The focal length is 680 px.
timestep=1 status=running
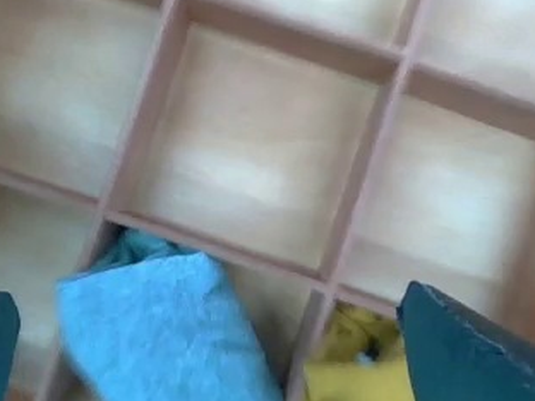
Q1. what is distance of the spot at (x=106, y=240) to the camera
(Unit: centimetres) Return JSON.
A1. {"estimate_cm": 24.5}

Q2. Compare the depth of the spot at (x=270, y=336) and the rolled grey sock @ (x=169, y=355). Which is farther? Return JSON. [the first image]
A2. {"estimate": "spot at (x=270, y=336)"}

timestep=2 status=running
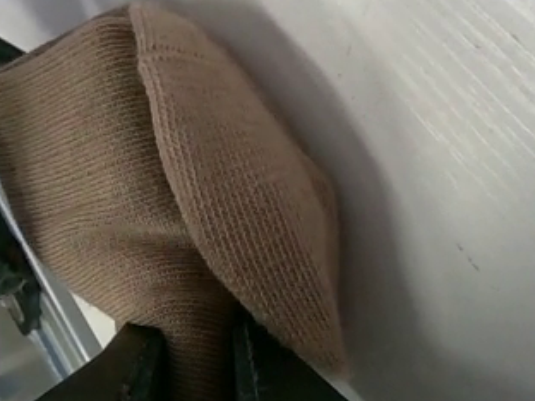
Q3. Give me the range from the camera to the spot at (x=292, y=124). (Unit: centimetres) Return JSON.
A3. {"estimate_cm": 11.4}

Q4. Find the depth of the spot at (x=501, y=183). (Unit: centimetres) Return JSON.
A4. {"estimate_cm": 8.5}

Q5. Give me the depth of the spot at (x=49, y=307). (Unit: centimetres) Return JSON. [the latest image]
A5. {"estimate_cm": 35.8}

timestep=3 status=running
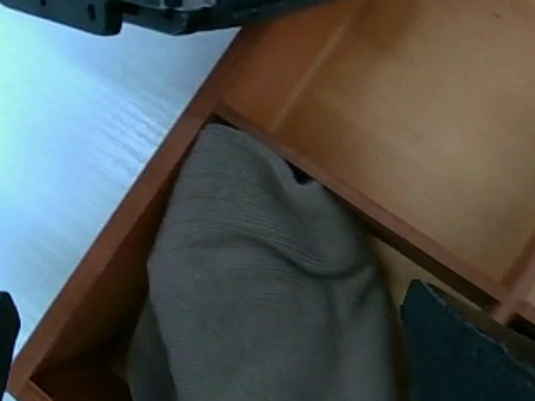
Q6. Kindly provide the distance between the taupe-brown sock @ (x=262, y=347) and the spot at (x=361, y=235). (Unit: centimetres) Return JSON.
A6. {"estimate_cm": 4.0}

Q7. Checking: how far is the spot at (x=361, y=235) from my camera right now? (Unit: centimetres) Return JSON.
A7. {"estimate_cm": 17.1}

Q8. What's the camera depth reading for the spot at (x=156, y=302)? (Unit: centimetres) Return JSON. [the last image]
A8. {"estimate_cm": 16.1}

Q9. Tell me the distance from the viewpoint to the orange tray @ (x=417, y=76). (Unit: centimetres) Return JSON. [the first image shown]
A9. {"estimate_cm": 25.1}

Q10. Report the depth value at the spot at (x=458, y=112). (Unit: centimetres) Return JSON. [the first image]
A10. {"estimate_cm": 28.0}

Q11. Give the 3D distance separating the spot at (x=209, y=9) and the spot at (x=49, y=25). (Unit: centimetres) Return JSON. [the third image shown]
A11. {"estimate_cm": 13.3}

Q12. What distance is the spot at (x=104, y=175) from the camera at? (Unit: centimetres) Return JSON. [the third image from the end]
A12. {"estimate_cm": 27.8}

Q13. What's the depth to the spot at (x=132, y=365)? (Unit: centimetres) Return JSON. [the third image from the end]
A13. {"estimate_cm": 22.6}

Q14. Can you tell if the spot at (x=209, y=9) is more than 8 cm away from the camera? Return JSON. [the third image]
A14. {"estimate": true}

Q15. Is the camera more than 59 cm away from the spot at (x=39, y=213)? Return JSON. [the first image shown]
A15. {"estimate": false}

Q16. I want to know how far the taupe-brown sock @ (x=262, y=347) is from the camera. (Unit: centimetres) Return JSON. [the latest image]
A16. {"estimate_cm": 15.0}

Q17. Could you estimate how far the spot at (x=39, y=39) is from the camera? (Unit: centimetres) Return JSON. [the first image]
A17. {"estimate_cm": 27.9}

